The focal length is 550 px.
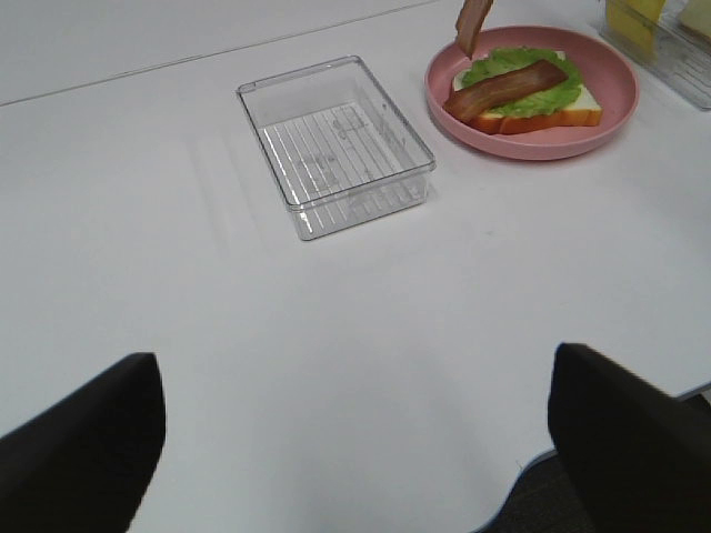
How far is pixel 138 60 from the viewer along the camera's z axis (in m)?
0.687

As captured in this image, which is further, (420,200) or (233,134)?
(233,134)

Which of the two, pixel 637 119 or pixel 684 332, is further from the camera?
pixel 637 119

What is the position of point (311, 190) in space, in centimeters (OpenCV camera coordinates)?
(-4.0, -4.9, 51.9)

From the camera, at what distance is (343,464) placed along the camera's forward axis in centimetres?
35.1

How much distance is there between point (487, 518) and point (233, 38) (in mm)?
619

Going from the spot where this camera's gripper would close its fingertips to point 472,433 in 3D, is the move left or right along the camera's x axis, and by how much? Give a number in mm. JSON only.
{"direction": "right", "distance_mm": 78}

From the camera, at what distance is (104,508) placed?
95 millimetres

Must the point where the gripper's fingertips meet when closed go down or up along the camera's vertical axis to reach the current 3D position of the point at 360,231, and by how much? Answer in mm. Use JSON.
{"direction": "up", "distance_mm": 41}

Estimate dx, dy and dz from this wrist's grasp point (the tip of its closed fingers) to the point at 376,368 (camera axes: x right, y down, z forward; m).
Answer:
(0.016, 0.059, 0.274)

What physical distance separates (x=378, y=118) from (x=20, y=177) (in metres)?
0.365

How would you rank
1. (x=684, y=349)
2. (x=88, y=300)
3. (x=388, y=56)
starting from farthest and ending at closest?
(x=388, y=56), (x=88, y=300), (x=684, y=349)

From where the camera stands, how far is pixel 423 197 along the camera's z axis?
0.496m

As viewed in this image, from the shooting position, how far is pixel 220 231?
1.611 feet

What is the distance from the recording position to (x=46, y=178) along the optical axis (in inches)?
21.70

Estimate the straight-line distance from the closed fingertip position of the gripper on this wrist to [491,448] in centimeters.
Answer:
26.8

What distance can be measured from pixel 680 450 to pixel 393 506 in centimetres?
28.7

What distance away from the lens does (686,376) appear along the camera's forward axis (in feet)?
1.237

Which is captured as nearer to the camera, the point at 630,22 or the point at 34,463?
the point at 34,463

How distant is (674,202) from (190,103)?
500 millimetres

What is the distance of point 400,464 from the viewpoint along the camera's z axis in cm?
34.9

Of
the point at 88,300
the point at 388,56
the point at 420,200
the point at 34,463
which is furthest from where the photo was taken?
the point at 388,56

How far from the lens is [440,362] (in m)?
0.394

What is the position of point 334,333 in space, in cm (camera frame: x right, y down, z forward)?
(-1.4, 6.9, 41.5)

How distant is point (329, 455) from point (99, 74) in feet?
1.801

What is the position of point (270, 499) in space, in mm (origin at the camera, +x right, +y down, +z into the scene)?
(-51, 158, 341)

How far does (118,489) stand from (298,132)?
50.4 centimetres
